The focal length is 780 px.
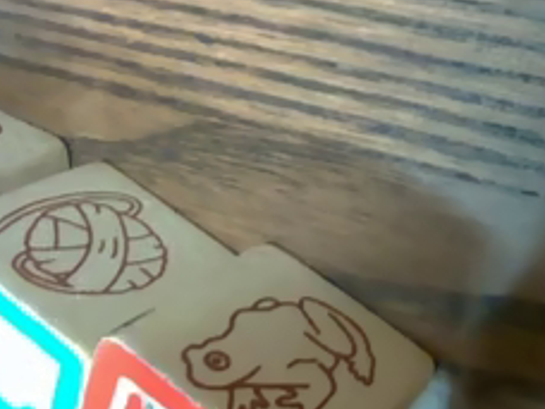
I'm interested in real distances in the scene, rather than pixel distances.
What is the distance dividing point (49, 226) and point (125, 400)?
0.093 feet

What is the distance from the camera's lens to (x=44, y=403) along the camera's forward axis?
9.5 cm

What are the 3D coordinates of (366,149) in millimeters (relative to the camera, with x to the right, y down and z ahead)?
(12, -7, 95)

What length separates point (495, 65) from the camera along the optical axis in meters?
0.08

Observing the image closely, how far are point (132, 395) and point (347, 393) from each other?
24mm

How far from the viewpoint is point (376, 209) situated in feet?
0.32

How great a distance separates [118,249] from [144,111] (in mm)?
22

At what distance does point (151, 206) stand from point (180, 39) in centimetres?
2.4

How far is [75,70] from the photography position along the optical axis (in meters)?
0.12

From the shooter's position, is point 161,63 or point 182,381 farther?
point 161,63

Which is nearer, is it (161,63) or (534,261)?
(534,261)

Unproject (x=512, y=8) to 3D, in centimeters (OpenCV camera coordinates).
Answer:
(2.6, -2.1, 8.0)

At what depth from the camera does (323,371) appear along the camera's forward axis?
0.09m

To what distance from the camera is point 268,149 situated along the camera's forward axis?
0.342ft

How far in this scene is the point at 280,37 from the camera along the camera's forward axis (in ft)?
0.32

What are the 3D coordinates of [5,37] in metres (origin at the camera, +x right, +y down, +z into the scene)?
(-0.040, -0.025, 0.126)

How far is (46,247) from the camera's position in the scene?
10.1 cm

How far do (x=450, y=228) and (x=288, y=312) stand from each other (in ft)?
0.07

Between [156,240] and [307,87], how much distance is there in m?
0.03

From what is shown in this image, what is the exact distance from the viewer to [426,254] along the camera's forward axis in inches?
3.74
